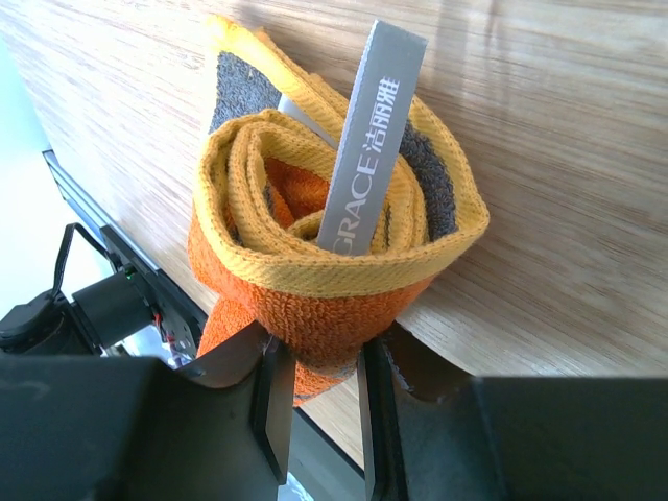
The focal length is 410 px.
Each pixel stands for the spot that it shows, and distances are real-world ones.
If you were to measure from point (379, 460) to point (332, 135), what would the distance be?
0.08m

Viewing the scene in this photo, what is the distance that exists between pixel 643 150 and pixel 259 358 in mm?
82

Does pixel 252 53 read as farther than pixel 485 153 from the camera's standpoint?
Yes

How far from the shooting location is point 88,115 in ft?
1.07

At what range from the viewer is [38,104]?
453mm

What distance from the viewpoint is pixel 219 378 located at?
6.8cm

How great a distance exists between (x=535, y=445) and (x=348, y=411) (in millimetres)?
200

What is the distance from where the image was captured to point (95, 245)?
49.9cm

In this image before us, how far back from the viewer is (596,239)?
8.6 cm

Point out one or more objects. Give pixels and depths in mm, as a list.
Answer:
- orange towel (334,240): 90 mm
- grey label strip (371,136): 84 mm

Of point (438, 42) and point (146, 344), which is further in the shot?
point (146, 344)

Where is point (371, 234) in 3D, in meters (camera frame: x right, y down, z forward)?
(0.008, -0.003, 0.089)

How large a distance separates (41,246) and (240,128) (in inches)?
26.94

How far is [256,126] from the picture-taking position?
101 mm

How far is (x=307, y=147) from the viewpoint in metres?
0.10

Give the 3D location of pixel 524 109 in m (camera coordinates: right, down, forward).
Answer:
(0.039, -0.029, 0.084)

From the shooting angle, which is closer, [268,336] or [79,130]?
[268,336]

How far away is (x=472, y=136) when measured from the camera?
0.314ft
